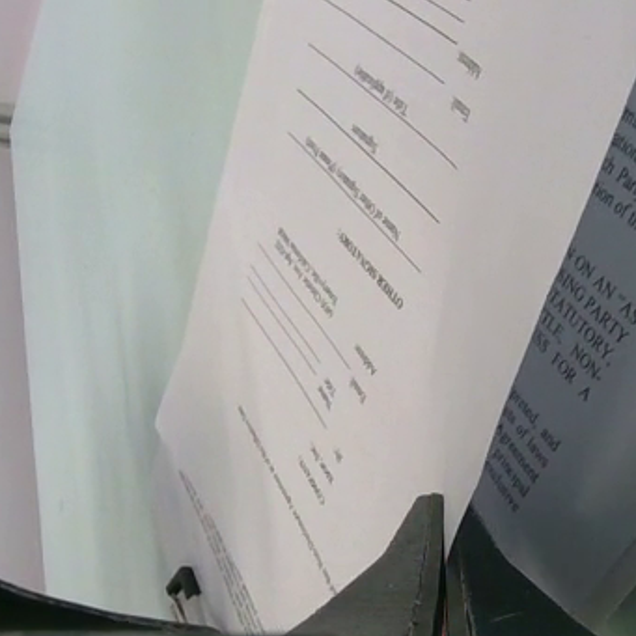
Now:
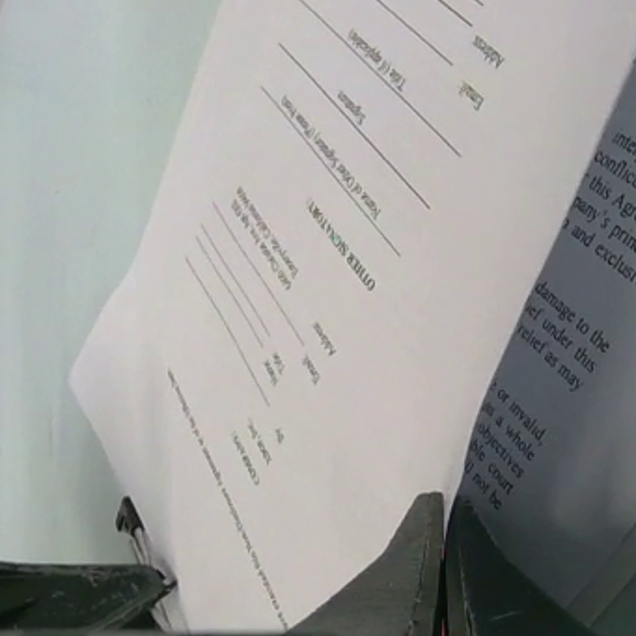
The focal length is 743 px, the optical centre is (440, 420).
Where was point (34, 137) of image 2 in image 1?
[60, 204]
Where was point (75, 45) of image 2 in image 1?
[88, 119]
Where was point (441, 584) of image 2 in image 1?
on the gripper
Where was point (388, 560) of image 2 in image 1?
on the gripper
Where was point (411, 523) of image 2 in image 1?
on the gripper
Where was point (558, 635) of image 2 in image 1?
on the gripper
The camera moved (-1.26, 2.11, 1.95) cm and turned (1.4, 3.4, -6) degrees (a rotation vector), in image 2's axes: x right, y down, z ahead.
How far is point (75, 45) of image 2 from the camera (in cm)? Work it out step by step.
Match in image 1: (88, 119)
Lens distortion: small
With the camera's turn undone = (88, 119) rotated by (-1.4, -3.4, 6) degrees = (70, 94)
Shift in y = 94 - 45 = 49 px
Pixels from centre = 94 - 420 = -326 px
Depth = (focal length × move down - pixels from centre × move ahead) / shift = (743 × 2.11 - (-326) × 1.95) / 49 = (1567.73 - (-635.7)) / 49 = 2203.43 / 49 = 45.0 cm
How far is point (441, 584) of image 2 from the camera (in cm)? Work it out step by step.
Match in image 1: it moves with the camera, so can't triangulate
Depth by eye ≈ 10.4 cm
